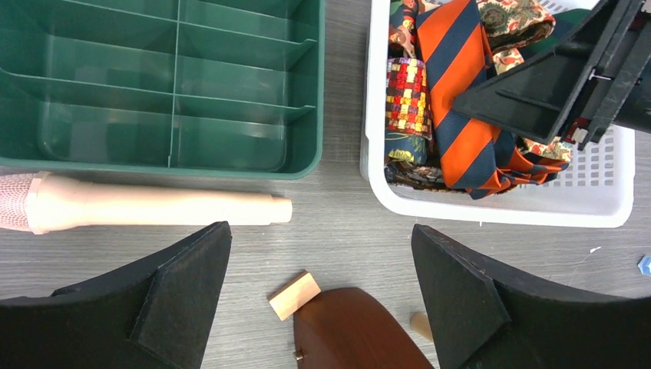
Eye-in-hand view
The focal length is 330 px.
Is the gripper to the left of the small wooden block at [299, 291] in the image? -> No.
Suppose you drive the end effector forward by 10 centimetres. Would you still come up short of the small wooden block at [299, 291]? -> No.
